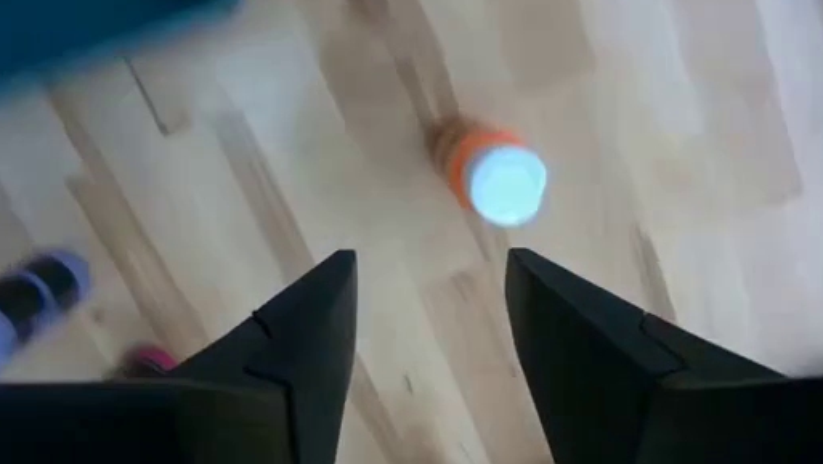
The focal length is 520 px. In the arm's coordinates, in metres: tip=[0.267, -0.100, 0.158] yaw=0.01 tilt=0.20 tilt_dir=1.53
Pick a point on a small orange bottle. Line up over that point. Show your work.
Small orange bottle: pixel (490, 167)
Going straight down, the gripper lands at: (410, 171)
Offset right in the image ≈ 0.022 m
Offset up in the image ≈ 0.015 m
Image right, in the arm's axes = (cos(yaw), sin(yaw)) = (cos(0.01), sin(0.01)) = (1.000, 0.010)
Image up, in the arm's axes = (-sin(yaw), cos(yaw)) = (-0.010, 1.000)
Move = offset right · image right + offset up · image up = 0.022 · (1.000, 0.010) + 0.015 · (-0.010, 1.000) = (0.022, 0.015) m
Target = tip + move = (0.267, -0.100) + (0.022, 0.015) = (0.289, -0.085) m
Length of the move = √(0.022² + 0.015²) = 0.027 m
Lined up to begin with (within 0.02 m)? 0.027 ≥ 0.02, so no
